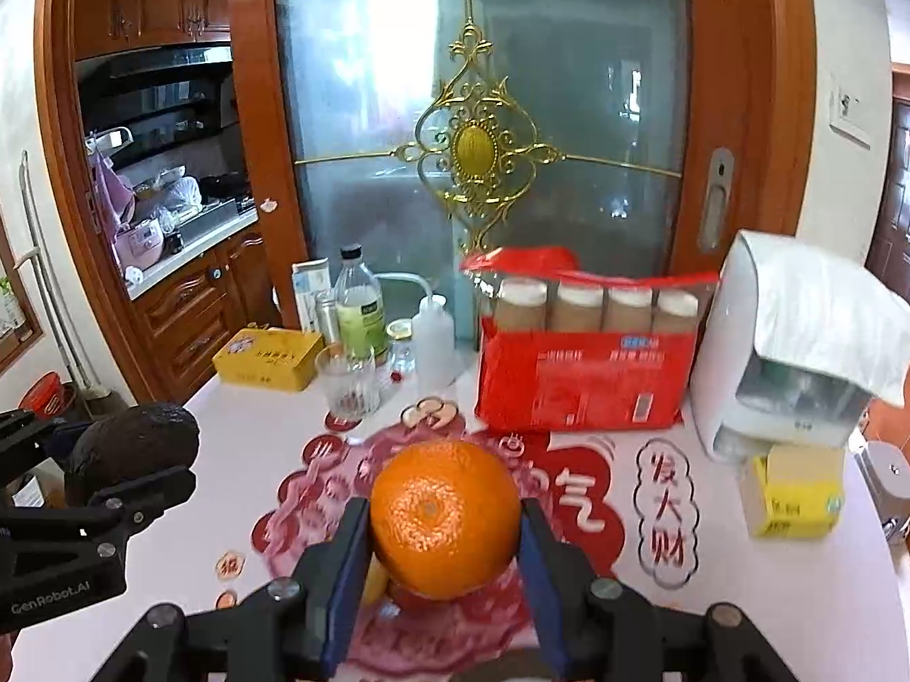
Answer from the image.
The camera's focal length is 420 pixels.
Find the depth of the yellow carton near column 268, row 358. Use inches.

It's roughly 24.9 in from the lens.

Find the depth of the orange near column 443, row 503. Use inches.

It's roughly 4.3 in from the lens.

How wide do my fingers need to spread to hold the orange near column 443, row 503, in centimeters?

I'd say 4.1 cm.

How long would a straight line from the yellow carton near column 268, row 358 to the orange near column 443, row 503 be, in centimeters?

The distance is about 60.2 cm.

